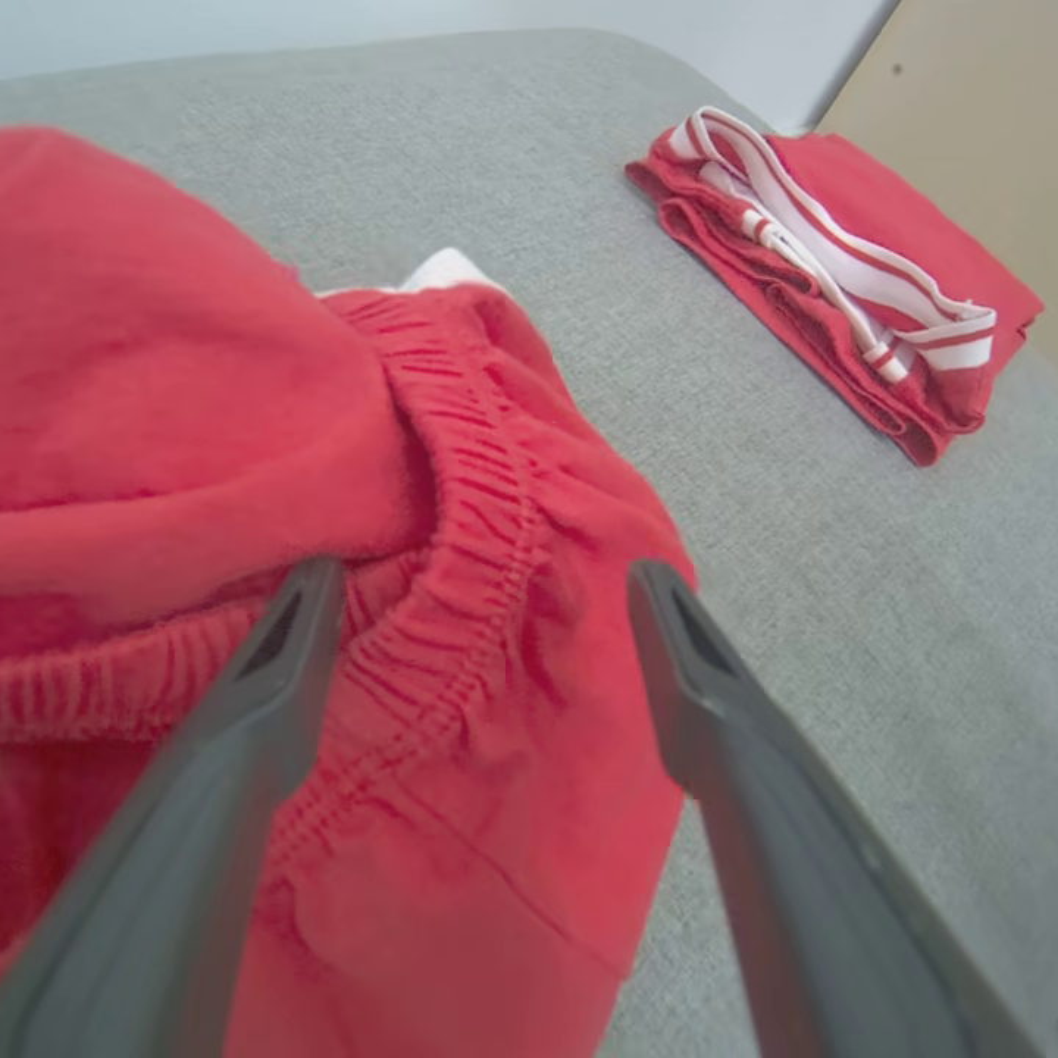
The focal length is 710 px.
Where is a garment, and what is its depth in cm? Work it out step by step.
Location: (873, 284)
Edge pixels: (686, 119), (990, 393)
Apparent size = sqrt((990 - 686)^2 + (393 - 119)^2) = 409 px
Physical size ≈ 16.1 cm
Distance = focal length * physical size / apparent size = 710 * 16.1 / 409 = 27.9 cm
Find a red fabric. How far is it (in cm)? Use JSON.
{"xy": [925, 409], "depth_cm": 27.3}
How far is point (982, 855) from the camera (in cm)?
20.6
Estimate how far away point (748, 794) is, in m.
0.073
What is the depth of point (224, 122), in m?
0.261
